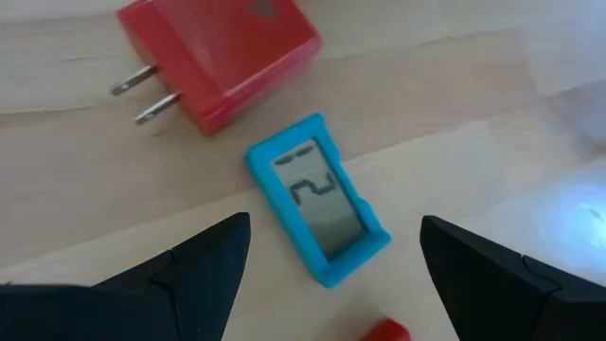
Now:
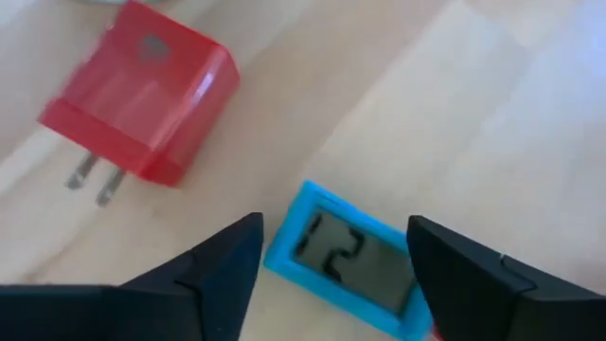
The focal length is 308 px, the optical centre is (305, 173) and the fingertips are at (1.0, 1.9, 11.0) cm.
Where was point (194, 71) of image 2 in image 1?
[289, 46]
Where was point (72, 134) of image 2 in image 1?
[147, 43]
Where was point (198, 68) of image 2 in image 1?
[295, 45]
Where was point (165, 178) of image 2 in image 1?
[210, 126]
